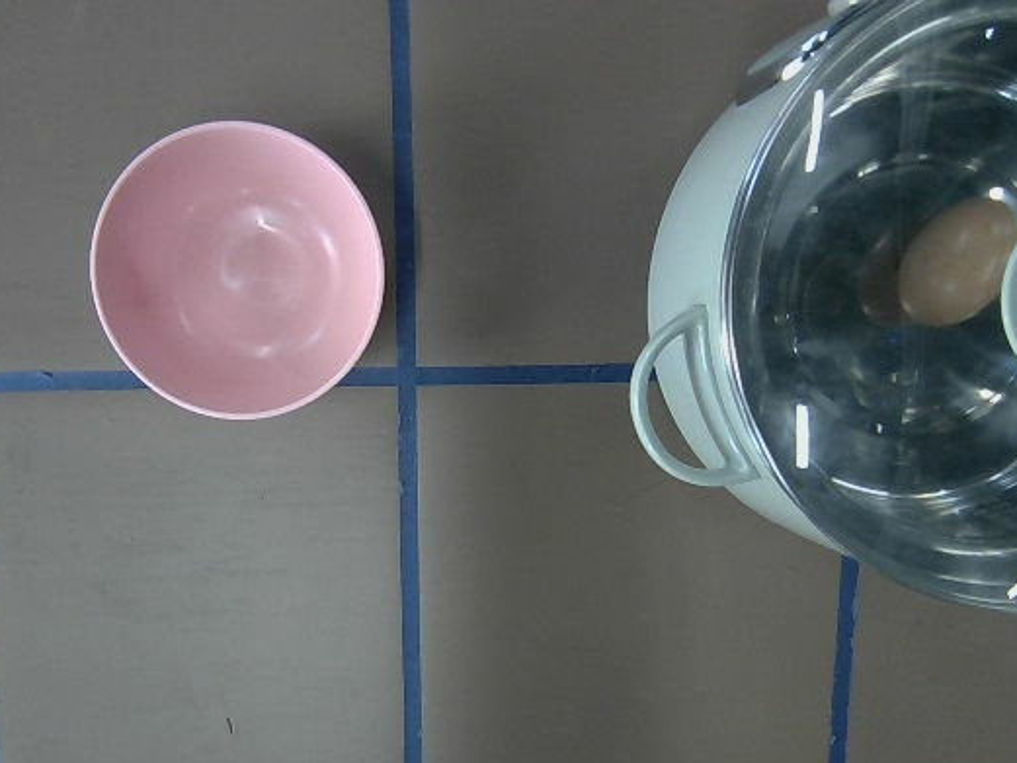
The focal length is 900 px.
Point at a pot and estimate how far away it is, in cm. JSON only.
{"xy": [857, 350], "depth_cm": 42.9}
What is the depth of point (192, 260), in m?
0.455
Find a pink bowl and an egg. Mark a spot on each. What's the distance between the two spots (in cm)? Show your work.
Pink bowl: pixel (237, 252), depth: about 45.8 cm
Egg: pixel (953, 264), depth: about 39.7 cm
Offset across the image: about 33.0 cm
Depth offset = 45.8 - 39.7 = 6.1 cm
Distance = sqrt(offset across the image^2 + depth offset^2) = sqrt(33.0^2 + 6.1^2) = 33.6 cm
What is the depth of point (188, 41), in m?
0.451
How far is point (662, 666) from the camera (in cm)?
50.3
